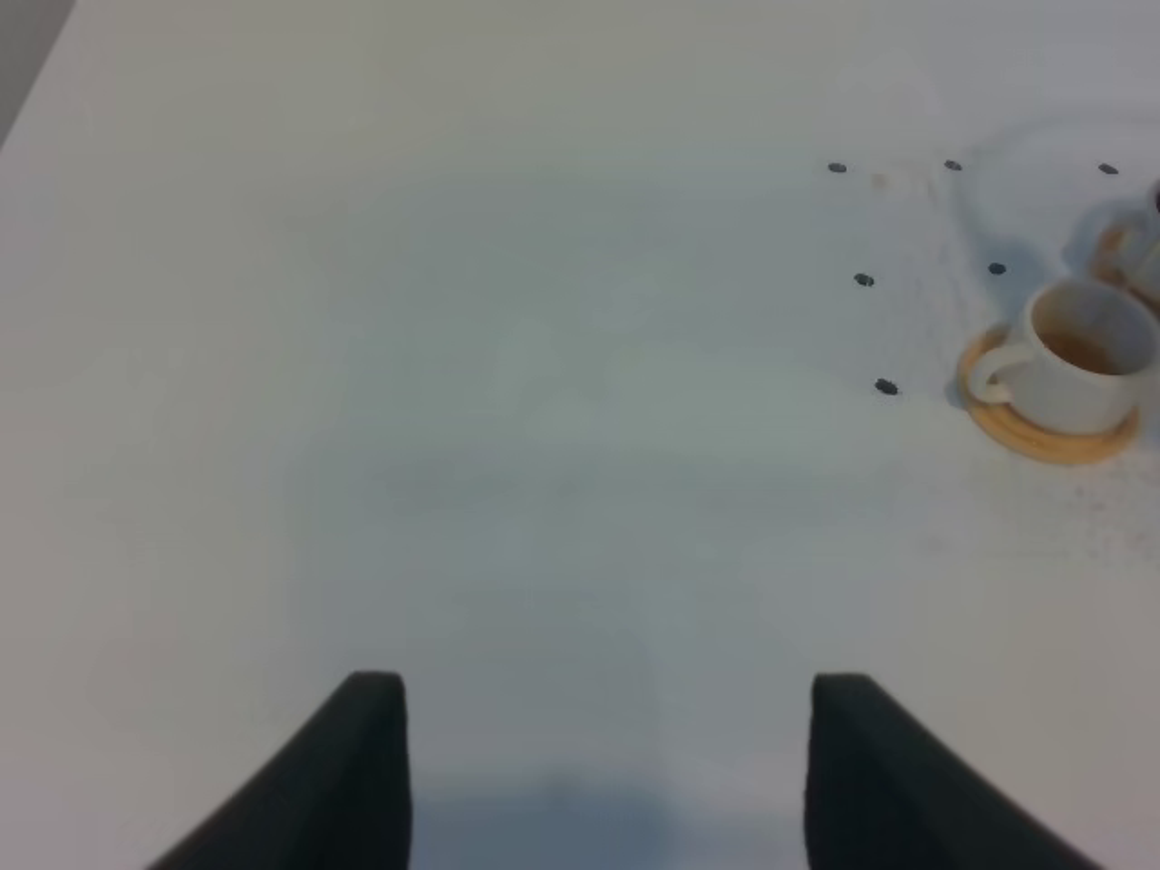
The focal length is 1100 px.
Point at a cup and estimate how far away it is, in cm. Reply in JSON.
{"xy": [1073, 367], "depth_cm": 37.9}
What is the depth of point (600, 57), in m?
0.558
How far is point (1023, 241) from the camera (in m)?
0.482
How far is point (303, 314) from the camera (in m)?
0.434
